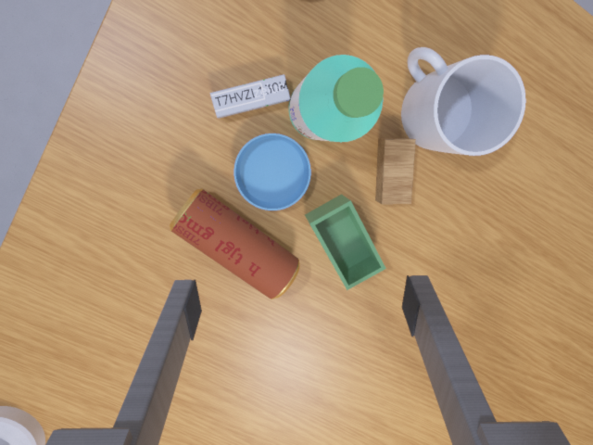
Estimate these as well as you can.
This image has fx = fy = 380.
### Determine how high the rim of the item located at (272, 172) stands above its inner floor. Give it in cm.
1.7

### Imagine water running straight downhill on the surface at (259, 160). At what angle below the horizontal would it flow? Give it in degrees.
0

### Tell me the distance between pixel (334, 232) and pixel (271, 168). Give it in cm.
10.0

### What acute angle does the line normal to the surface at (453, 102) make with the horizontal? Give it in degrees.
90

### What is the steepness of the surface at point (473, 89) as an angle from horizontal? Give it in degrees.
88

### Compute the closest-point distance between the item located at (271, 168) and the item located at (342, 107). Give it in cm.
1.0

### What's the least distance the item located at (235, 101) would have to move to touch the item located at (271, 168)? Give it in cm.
2.7

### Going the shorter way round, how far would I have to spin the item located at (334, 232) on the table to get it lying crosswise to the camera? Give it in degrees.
61

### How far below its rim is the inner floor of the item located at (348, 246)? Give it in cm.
3.9

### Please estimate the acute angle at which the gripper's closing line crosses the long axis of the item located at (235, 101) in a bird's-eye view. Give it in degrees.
13

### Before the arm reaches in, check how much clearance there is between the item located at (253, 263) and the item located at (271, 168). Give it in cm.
1.7

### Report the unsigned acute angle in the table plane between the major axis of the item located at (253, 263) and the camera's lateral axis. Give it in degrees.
38

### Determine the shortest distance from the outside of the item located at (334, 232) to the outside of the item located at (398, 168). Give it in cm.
3.0

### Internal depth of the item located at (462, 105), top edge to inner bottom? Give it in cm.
8.0

